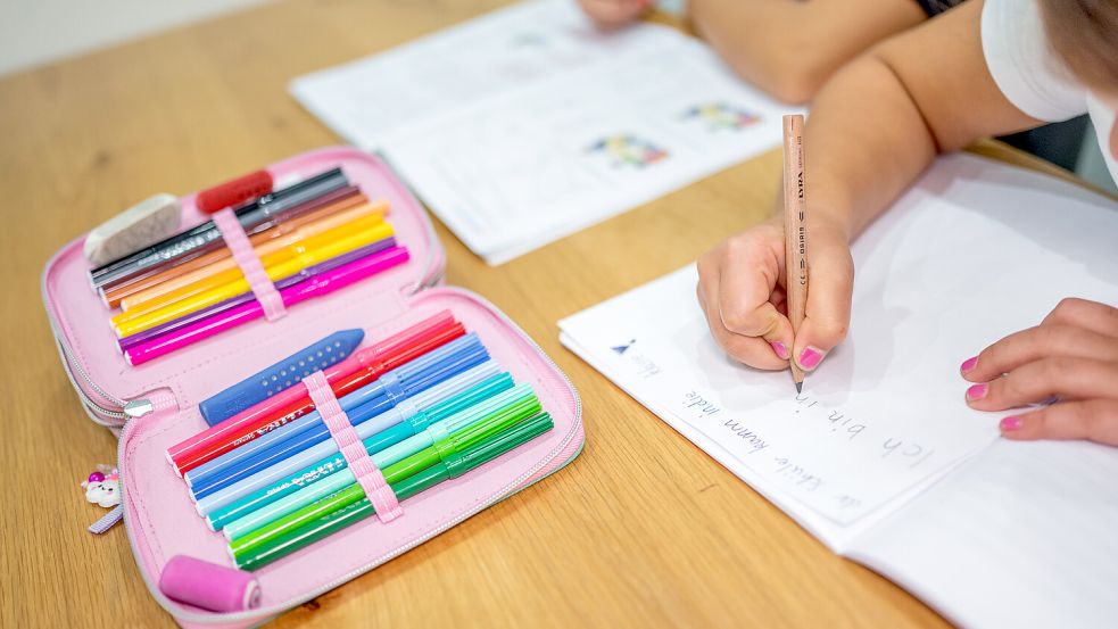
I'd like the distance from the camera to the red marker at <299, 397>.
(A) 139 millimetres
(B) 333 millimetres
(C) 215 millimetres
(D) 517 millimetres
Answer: D
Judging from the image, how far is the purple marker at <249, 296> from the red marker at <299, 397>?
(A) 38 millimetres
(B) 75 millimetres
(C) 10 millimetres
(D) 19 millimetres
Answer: B
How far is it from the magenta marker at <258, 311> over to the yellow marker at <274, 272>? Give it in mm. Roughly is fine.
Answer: 20 millimetres
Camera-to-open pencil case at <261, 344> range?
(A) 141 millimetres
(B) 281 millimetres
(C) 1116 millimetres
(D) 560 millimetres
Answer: D
